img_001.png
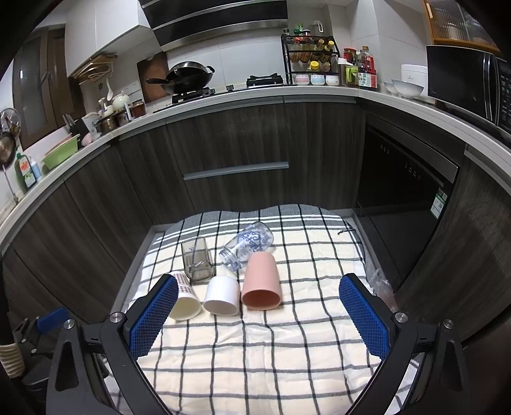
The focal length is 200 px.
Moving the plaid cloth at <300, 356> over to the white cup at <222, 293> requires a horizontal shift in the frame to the left.
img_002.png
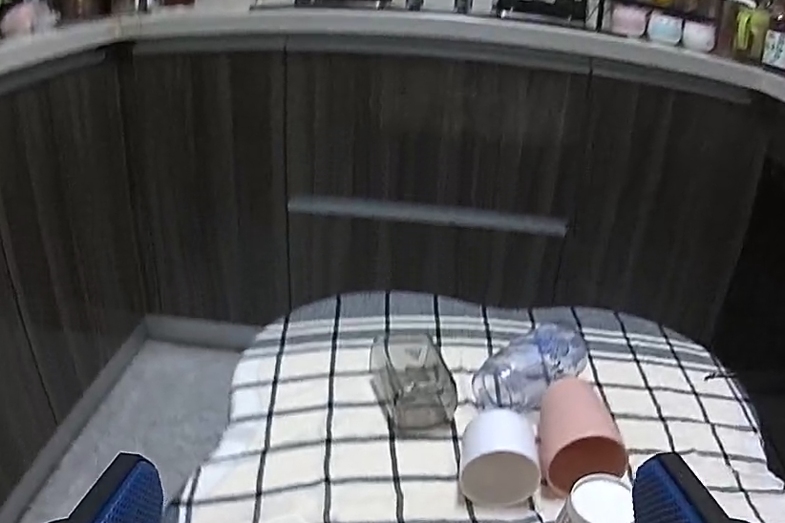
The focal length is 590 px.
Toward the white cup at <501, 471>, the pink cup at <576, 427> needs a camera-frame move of 6.6 cm to the left, 3.1 cm down and 1.3 cm back.
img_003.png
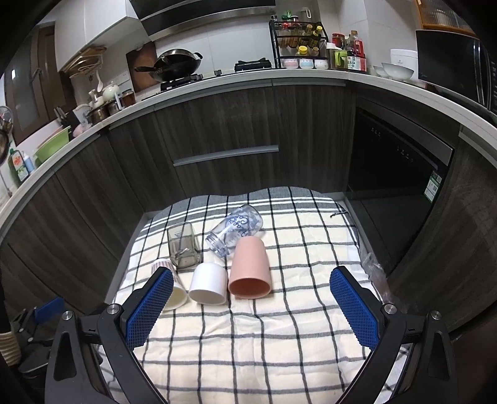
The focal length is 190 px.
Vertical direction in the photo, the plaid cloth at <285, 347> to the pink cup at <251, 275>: up.
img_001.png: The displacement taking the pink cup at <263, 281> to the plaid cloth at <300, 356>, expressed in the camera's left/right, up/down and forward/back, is 6.4 cm to the right, 12.8 cm down and 6.2 cm back.
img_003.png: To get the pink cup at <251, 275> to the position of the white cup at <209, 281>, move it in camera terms 7.0 cm to the left, 1.6 cm down and 1.1 cm forward.
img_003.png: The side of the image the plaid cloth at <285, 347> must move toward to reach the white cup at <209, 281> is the left.
